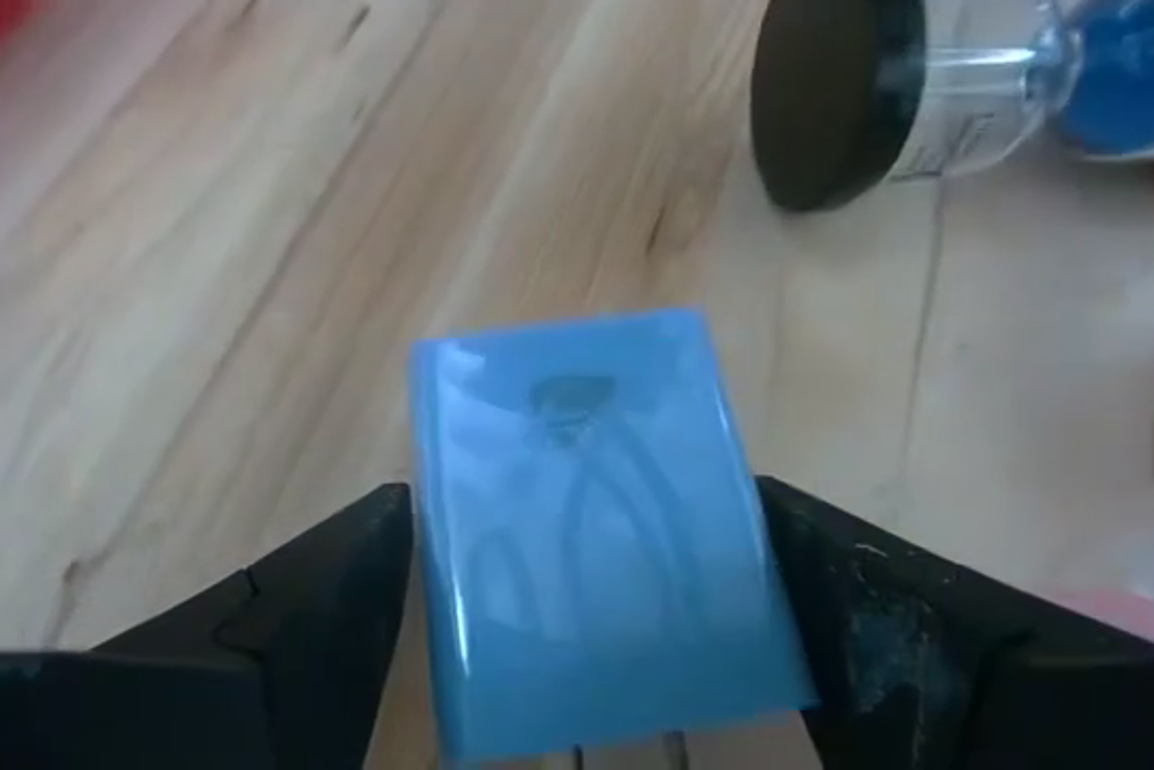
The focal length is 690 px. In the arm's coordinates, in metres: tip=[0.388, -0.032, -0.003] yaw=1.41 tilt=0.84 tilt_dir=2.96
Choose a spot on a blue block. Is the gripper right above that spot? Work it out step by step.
Blue block: pixel (612, 623)
Spot straight below the gripper: (583, 512)
Error right in the picture ≈ 0.000 m
Error up in the picture ≈ -0.020 m
Picture right, in the arm's axes = (cos(yaw), sin(yaw)) = (cos(1.41), sin(1.41)) = (0.160, 0.987)
Picture up, in the arm's axes = (-sin(yaw), cos(yaw)) = (-0.987, 0.160)
Move = error right × picture right + error up × picture up = 0.000 × (0.160, 0.987) + (-0.020) × (-0.987, 0.160) = (0.020, -0.003) m
Goal = tip + move = (0.388, -0.032) + (0.020, -0.003) = (0.408, -0.035) m
Distance to move = √(0.020² + (-0.003)²) = 0.02022 m
Lined up (within 0.02 m)? 0.02022 ≥ 0.02, so no
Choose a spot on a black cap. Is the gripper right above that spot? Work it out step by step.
Black cap: pixel (840, 45)
Spot straight below the gripper: (583, 512)
Error right in the picture ≈ 0.042 m
Error up in the picture ≈ 0.070 m
Picture right, in the arm's axes = (cos(yaw), sin(yaw)) = (cos(1.41), sin(1.41)) = (0.160, 0.987)
Picture up, in the arm's axes = (-sin(yaw), cos(yaw)) = (-0.987, 0.160)
Move = error right × picture right + error up × picture up = 0.042 × (0.160, 0.987) + 0.070 × (-0.987, 0.160) = (-0.062, 0.053) m
Goal = tip + move = (0.388, -0.032) + (-0.062, 0.053) = (0.326, 0.021) m
Distance to move = √((-0.062)² + 0.053²) = 0.082 m
Lined up (within 0.02 m)? 0.082 ≥ 0.02, so no
